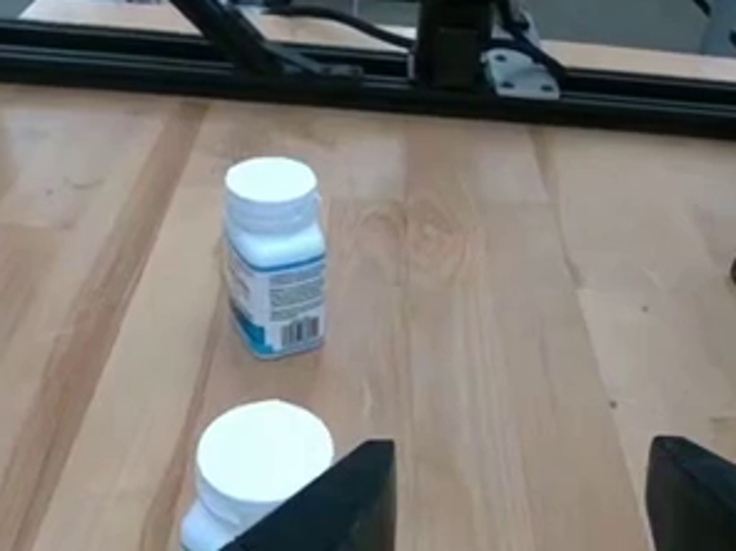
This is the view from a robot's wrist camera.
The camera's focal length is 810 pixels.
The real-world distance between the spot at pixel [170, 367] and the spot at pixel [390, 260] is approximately 14.0 cm.
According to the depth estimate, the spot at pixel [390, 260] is 46.0 cm from the camera.
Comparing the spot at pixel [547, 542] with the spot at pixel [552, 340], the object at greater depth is the spot at pixel [552, 340].
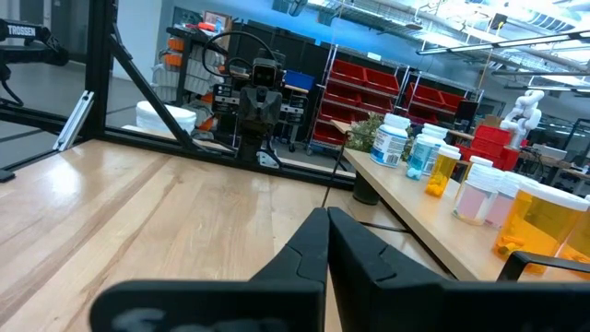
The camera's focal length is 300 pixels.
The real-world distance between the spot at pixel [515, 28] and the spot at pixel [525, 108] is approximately 259.4 cm.
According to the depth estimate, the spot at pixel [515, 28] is 447.7 cm from the camera.
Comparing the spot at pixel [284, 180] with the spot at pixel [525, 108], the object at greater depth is the spot at pixel [525, 108].
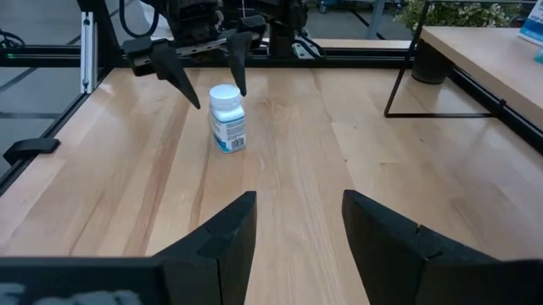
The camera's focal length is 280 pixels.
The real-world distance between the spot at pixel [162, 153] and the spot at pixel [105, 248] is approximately 14.5 cm.
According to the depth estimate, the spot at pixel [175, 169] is 35.7 cm from the camera.
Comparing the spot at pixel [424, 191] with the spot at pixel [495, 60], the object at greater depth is the spot at pixel [424, 191].
